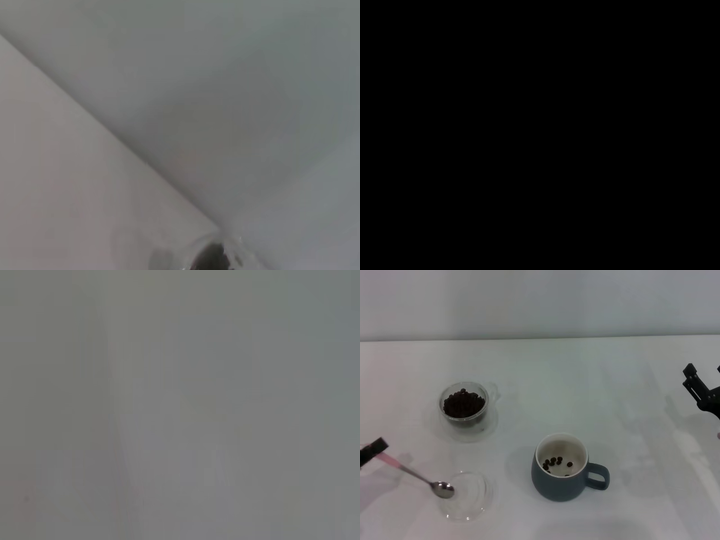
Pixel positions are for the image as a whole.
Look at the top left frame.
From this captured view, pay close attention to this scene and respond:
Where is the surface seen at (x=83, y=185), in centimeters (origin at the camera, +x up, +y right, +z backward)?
(-4.6, -8.9, -33.9)

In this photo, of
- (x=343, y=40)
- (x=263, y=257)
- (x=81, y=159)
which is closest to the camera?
(x=81, y=159)

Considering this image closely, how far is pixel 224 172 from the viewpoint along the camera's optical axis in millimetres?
599

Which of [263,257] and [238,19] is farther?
[263,257]

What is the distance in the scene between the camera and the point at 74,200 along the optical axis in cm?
31.0

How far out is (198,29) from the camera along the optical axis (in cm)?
45.5

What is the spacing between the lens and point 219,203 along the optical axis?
63.7 cm

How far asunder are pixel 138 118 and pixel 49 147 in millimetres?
192

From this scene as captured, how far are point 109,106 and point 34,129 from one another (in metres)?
0.170

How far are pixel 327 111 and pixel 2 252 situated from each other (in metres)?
0.496

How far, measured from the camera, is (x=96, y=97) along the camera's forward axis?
0.482m

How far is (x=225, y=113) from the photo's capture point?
53.5cm

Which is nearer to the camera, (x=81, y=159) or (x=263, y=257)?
(x=81, y=159)

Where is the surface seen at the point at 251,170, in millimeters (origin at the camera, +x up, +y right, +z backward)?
(-58, 120, -608)

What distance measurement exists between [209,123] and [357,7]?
24.6 centimetres

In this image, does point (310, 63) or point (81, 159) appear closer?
point (81, 159)

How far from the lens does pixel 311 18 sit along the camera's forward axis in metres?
0.476

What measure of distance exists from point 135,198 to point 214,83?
0.640ft

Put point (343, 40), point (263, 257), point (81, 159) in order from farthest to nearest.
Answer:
point (263, 257)
point (343, 40)
point (81, 159)

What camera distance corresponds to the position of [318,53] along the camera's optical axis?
1.664 ft

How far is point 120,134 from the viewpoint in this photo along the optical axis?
20.43 inches

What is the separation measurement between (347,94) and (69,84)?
40.6cm

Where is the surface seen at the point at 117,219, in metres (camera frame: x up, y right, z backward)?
(-0.080, -0.059, -0.348)
